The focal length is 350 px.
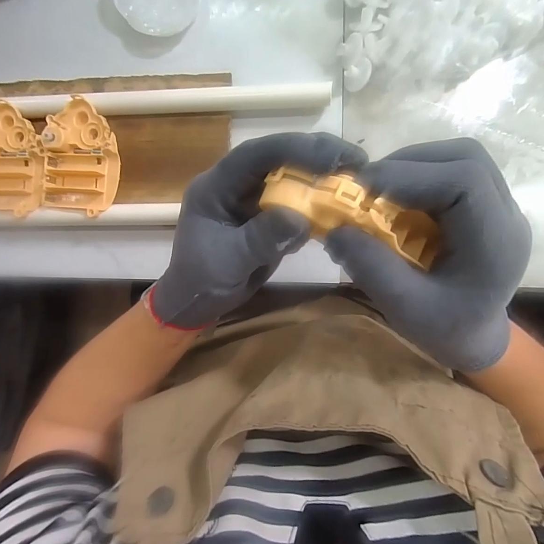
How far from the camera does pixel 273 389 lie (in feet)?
0.692

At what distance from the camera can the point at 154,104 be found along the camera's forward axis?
316 mm

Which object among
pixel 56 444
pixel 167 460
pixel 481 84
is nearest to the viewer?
pixel 167 460

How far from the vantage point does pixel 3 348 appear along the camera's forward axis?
0.801m

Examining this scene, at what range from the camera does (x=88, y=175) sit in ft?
1.022

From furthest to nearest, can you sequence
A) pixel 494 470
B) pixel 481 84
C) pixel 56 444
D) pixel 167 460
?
pixel 481 84 → pixel 56 444 → pixel 167 460 → pixel 494 470

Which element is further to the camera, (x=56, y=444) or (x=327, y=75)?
(x=327, y=75)

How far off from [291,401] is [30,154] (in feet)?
1.035

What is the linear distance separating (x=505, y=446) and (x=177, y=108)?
350 millimetres

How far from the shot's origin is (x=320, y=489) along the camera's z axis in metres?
0.208

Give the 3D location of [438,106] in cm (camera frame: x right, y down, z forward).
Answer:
(14.4, -14.7, 31.5)

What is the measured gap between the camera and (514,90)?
0.315 m

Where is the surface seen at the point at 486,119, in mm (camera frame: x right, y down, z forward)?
(187, -136, 320)

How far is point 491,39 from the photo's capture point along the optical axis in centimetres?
29.7

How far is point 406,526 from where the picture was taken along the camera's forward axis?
19.0cm

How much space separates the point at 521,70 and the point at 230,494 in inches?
15.54

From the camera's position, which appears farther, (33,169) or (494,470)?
(33,169)

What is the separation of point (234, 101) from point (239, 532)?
0.322 m

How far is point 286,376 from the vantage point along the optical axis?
0.717 ft

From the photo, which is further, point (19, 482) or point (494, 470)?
point (19, 482)

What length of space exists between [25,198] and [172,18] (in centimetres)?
21.9

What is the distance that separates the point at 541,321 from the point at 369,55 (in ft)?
1.352

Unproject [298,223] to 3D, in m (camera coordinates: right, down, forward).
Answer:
(0.011, -0.022, 0.156)
